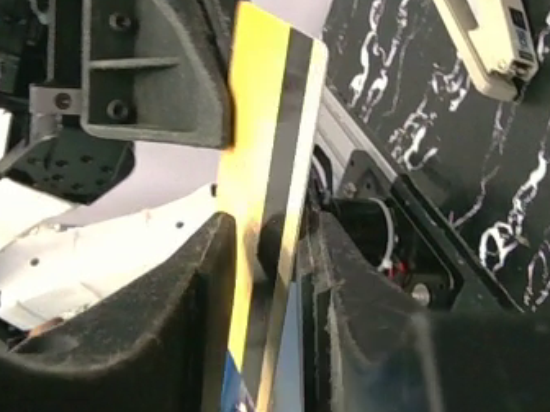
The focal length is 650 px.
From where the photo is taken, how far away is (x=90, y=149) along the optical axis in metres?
0.334

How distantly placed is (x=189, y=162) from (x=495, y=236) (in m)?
0.472

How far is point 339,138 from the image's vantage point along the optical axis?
0.659 meters

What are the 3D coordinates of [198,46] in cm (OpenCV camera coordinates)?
(-2.0, -4.3, 17.0)

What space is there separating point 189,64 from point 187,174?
0.663m

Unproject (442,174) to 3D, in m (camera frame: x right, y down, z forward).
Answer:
(0.130, -0.025, 0.494)

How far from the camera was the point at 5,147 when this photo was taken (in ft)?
1.177

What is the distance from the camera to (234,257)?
151 millimetres

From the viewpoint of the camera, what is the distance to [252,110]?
147 millimetres

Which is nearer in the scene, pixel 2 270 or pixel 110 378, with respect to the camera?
pixel 110 378

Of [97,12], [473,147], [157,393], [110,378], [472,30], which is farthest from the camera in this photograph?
[473,147]

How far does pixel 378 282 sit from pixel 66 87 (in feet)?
0.543

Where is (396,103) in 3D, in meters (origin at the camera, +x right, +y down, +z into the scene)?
(0.108, -0.091, 0.562)

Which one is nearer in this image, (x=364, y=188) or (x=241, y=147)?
(x=241, y=147)

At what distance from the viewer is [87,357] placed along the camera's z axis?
0.067 m

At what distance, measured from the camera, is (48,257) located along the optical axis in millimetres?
501

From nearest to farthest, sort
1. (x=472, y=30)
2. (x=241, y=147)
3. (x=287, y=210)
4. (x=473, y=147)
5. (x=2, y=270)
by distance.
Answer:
(x=287, y=210) → (x=241, y=147) → (x=472, y=30) → (x=473, y=147) → (x=2, y=270)

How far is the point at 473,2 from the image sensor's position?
1.411ft

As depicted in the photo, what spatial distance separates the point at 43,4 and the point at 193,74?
0.138m

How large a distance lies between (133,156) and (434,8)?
29.9cm

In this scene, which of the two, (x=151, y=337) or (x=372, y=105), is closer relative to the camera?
(x=151, y=337)

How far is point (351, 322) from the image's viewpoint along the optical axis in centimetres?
8.1

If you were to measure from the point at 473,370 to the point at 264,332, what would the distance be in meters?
0.106
